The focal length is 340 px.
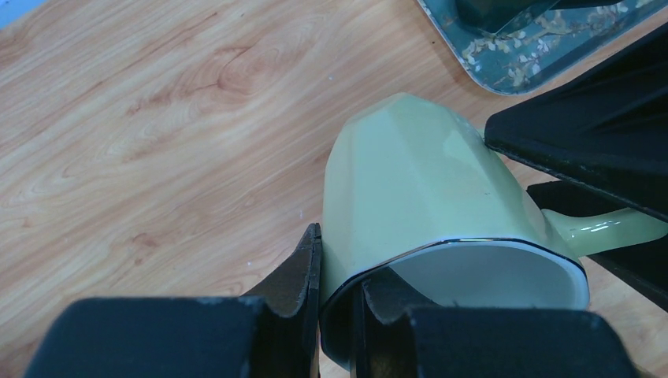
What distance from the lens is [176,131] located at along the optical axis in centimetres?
30.9

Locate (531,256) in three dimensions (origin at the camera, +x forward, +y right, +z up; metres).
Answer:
(0.118, 0.067, -0.022)

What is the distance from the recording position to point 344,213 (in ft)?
0.358

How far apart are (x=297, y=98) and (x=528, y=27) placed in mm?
214

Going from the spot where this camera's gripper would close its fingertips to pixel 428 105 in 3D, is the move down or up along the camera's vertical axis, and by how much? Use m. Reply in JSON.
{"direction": "up", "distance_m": 0.054}

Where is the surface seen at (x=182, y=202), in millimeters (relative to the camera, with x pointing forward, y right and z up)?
(308, -143, -10)

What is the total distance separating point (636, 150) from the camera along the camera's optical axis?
81 mm

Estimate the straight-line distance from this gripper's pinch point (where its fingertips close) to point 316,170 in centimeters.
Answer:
16.2

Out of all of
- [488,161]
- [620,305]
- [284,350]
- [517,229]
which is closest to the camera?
[284,350]

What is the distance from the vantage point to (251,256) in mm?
306

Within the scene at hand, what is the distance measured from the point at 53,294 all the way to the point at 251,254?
18.9cm

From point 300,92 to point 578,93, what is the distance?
0.771ft

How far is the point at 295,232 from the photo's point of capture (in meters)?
0.305

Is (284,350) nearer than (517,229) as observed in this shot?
Yes

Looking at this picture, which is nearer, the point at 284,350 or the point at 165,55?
the point at 284,350

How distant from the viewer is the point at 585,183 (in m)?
0.092

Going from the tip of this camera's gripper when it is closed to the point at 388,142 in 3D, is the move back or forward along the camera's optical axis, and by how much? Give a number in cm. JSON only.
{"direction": "back", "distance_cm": 2.8}

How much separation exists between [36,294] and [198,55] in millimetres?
266

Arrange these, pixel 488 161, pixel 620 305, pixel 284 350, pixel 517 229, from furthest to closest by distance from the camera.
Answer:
1. pixel 620 305
2. pixel 488 161
3. pixel 517 229
4. pixel 284 350

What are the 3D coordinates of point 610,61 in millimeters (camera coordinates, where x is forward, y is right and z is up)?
(103, 82, 40)

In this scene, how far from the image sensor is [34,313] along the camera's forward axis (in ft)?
1.018

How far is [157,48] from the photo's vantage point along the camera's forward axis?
310 mm

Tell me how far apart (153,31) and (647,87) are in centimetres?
35.6

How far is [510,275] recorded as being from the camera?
0.432ft

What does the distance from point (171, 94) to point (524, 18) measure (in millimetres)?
308

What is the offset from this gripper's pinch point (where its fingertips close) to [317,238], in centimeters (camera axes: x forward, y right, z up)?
(-2.6, -0.7, 0.1)
